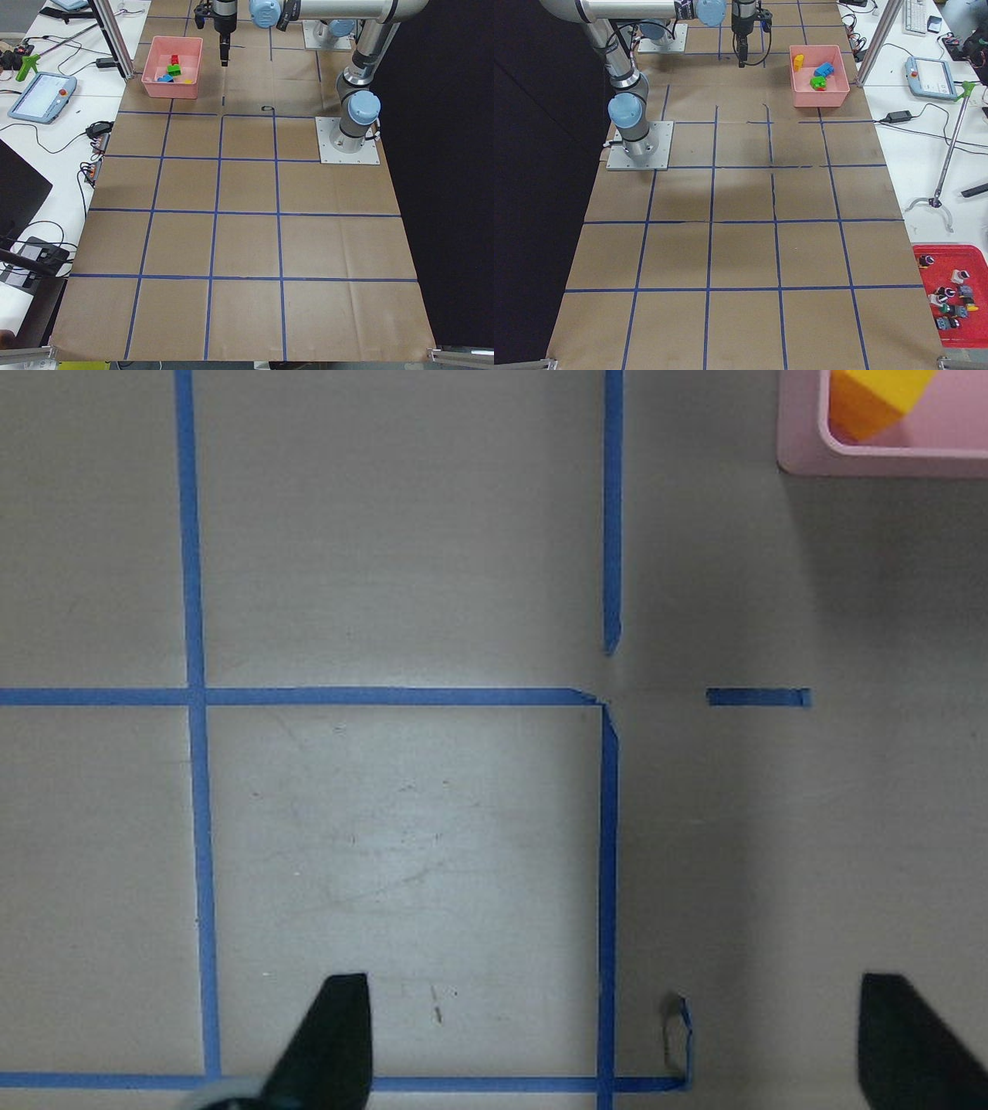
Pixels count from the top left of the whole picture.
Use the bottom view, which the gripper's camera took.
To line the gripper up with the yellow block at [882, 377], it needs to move 14.1cm to the right.
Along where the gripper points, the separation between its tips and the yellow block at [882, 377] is 24.5cm.
